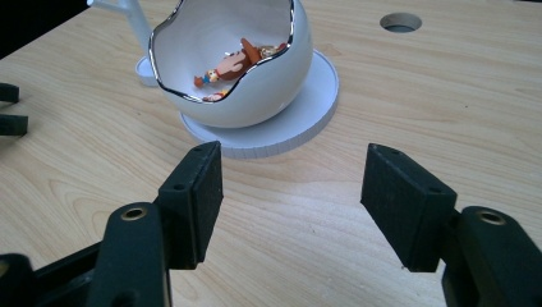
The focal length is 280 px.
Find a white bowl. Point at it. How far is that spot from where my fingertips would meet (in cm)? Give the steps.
Where the fingertips would meet: at (292, 169), depth: about 11.2 cm
White bowl: at (202, 31), depth: about 27.4 cm
Ahead = object depth - fingertip depth = 27.4 - 11.2 = 16.2 cm
Right of the fingertips: about -7.6 cm
Down from the fingertips: about -12.7 cm
Distance = sqrt(ahead^2 + right^2 + down^2) = sqrt(16.2^2 + (-7.6)^2 + (-12.7)^2) = 21.9 cm
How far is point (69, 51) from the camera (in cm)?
43.6
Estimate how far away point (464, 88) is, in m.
0.27
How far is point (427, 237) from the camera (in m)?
0.07
